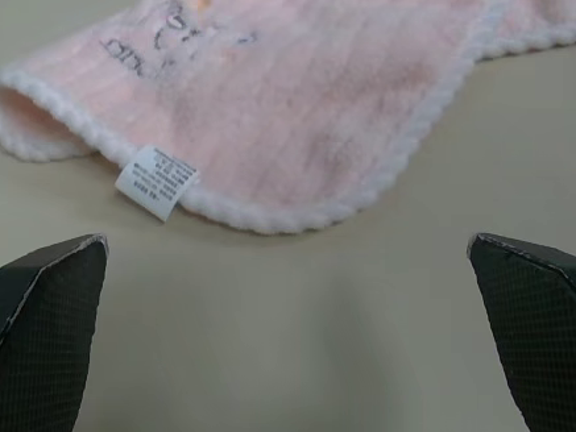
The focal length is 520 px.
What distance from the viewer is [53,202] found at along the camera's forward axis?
198 mm

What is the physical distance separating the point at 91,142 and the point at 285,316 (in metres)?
0.104

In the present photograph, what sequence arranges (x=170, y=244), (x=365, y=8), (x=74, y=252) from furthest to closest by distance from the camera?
1. (x=365, y=8)
2. (x=170, y=244)
3. (x=74, y=252)

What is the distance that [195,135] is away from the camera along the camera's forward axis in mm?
208

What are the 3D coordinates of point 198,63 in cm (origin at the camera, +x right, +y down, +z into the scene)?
(-4.1, -6.9, 23.4)

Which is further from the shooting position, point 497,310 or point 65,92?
point 65,92

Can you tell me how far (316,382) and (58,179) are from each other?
133mm

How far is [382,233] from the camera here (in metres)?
0.172

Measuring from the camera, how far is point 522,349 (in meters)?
0.088

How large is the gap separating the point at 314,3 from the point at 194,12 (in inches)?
2.31

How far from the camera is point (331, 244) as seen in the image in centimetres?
17.2

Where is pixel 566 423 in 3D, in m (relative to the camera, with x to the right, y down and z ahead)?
(0.039, 0.029, 0.077)

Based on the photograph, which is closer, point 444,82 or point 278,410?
point 278,410

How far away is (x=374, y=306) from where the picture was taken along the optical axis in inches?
6.13

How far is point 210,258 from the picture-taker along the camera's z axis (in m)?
0.174

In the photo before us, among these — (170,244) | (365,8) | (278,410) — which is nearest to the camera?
(278,410)

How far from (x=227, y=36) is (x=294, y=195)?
0.338ft

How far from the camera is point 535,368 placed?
0.276ft

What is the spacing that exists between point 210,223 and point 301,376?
0.065 m

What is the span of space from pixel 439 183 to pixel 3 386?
0.153 m

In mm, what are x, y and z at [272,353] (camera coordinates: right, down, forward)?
(-5, 39, 149)

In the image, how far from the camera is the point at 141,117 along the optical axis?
8.43 inches

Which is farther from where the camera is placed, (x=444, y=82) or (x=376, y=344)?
(x=444, y=82)
